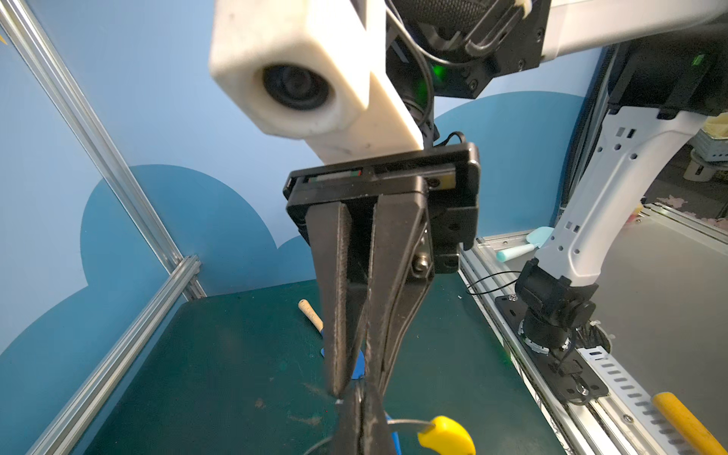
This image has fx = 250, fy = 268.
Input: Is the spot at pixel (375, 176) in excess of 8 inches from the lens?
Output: No
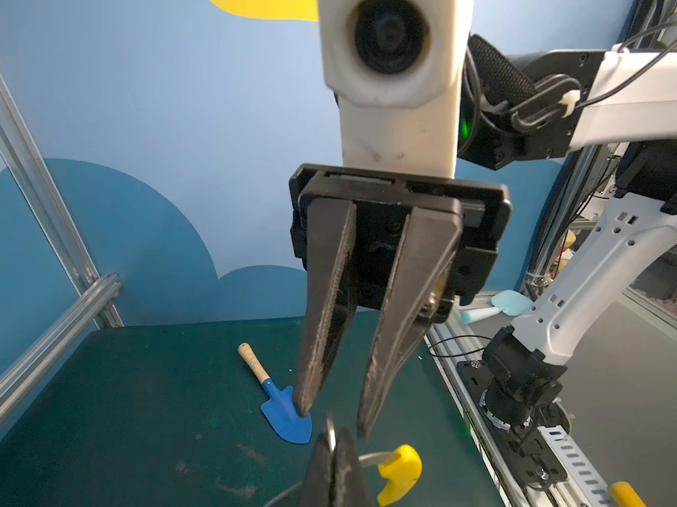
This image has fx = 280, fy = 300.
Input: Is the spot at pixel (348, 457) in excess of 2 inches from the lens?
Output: Yes
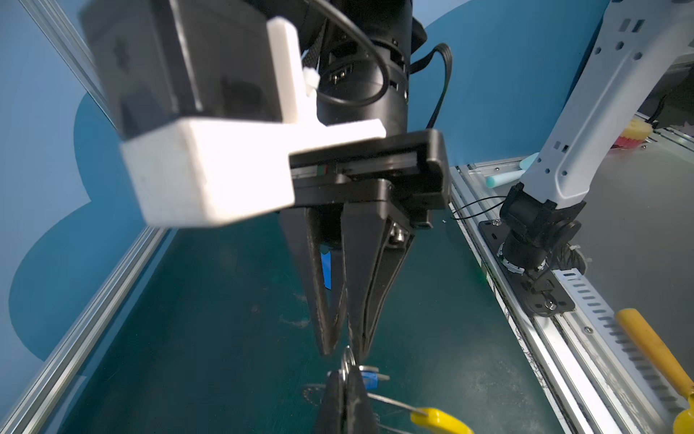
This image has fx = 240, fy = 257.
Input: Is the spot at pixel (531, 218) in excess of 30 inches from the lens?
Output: No
